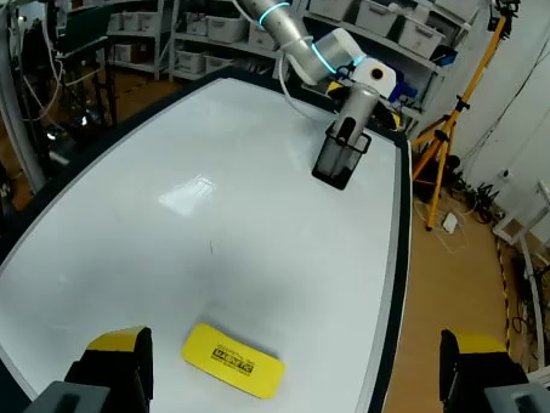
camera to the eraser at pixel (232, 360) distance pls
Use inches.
About 9.2 inches.
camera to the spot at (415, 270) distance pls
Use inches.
About 54.6 inches.
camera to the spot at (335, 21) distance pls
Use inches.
About 56.7 inches.
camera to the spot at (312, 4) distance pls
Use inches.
About 53.7 inches.
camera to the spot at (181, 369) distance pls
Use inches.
About 9.2 inches.
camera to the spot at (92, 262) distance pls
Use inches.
About 11.5 inches.
